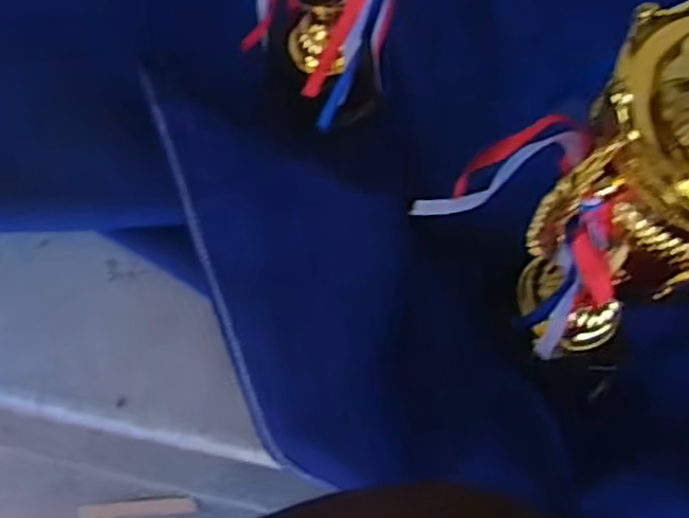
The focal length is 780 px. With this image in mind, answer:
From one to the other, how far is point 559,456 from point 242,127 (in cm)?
31.9

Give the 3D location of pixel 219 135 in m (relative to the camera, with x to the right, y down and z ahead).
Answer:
(-0.095, -0.095, 0.587)

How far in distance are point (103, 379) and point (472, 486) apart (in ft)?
0.870

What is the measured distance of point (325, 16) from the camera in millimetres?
540

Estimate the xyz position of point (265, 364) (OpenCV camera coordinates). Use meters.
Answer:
(-0.056, 0.074, 0.555)

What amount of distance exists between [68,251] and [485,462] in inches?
13.36

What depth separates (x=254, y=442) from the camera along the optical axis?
21.33 inches

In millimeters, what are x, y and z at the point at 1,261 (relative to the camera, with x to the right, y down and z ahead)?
(-259, 1, 584)

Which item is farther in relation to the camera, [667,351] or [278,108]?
[278,108]

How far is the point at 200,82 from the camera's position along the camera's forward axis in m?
0.599

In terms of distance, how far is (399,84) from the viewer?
62.1cm

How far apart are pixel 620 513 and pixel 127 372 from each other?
355 mm

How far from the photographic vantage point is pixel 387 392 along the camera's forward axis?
0.541 m

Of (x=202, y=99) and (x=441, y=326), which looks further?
(x=202, y=99)

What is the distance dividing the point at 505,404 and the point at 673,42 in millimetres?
271

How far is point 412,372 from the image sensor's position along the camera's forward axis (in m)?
0.537

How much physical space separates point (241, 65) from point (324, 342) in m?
0.221

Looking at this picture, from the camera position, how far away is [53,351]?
1.842 ft

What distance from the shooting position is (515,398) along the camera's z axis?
0.511 meters

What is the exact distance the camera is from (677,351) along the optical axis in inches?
21.12
